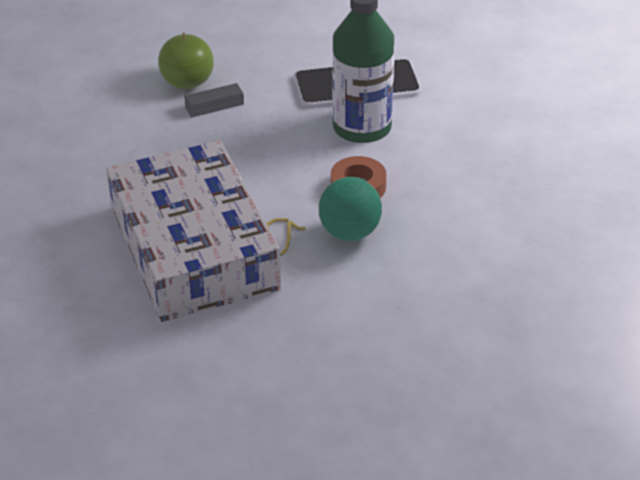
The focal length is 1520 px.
1. Check whether the distance from the camera to the ball at (350, 209) exceeds 10 feet. Return a boolean.
false
2. What depth does the camera see the box at (193, 230) at? No need to be exact. Don't use digits.
five feet
3. In this picture, how far from the camera is pixel (271, 261)? No need to be exact. Don't use digits.
five feet
4. Give me the depth of pixel (176, 190). No need to be exact. Don't use digits.
five feet
5. Say which is nearer to the lens: pixel (161, 273) or pixel (341, 10).
pixel (161, 273)
6. Tell me the distance from the viewpoint to the bottle at (363, 74). No need to be exact. Don't use digits.
five feet
7. Pixel (138, 476) or pixel (368, 73), which one's closer?
pixel (138, 476)
8. Say the depth of pixel (178, 212). No need to be exact. Don't use digits.
five feet
